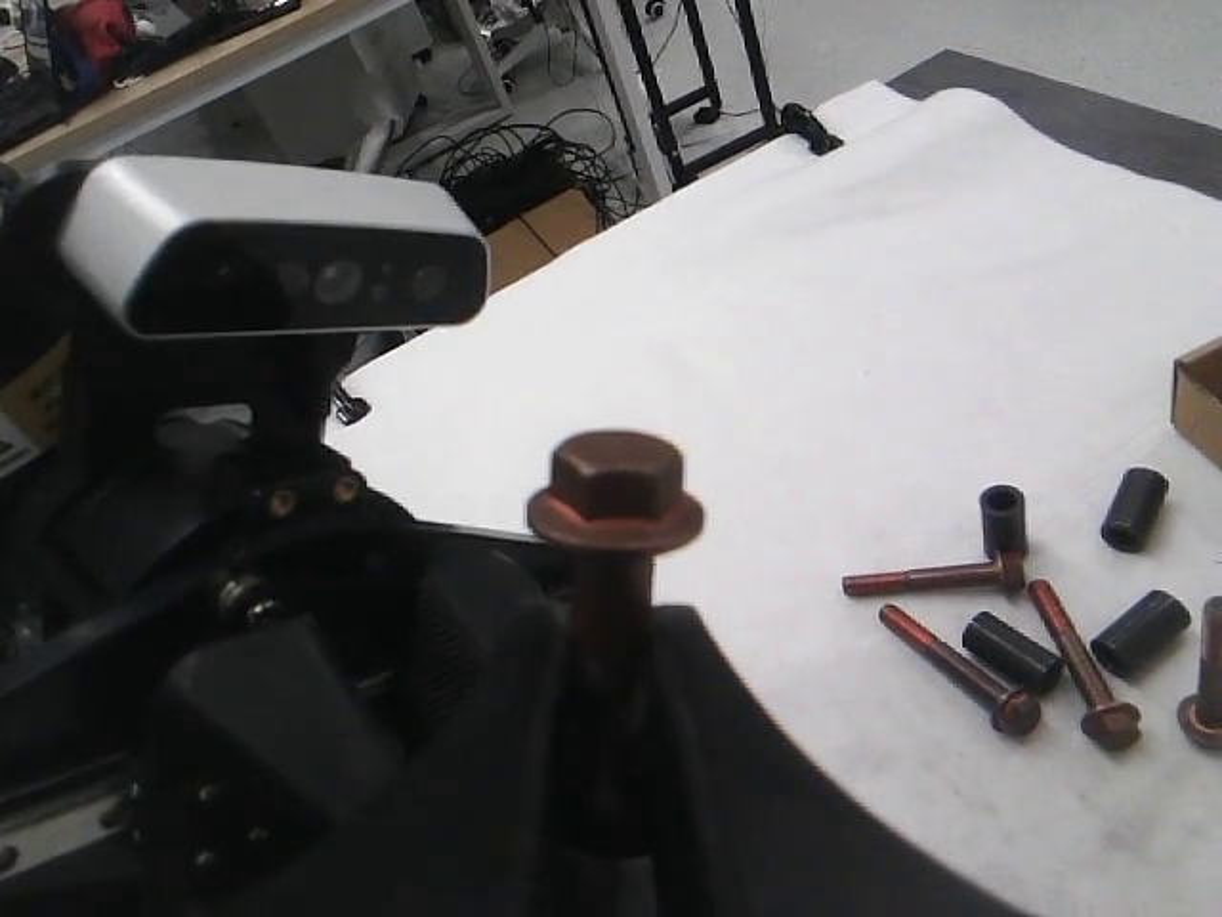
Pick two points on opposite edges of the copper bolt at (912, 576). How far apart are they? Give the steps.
True size ≈ 7.3 cm
Edges: (842, 579), (1021, 572)
Size in the image = √((1021 - 842)² + (579 - 572)²) = 179 px
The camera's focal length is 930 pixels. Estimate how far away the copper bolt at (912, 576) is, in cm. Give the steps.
Depth = focal length · true size / size in the image = 930 · 7.3 / 179 = 37.9 cm
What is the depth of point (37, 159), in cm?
143.9
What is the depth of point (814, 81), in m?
2.40
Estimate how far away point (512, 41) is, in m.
3.19
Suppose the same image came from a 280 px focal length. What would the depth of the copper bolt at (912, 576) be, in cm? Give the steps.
Depth = focal length · true size / size in the image = 280 · 7.3 / 179 = 11.4 cm
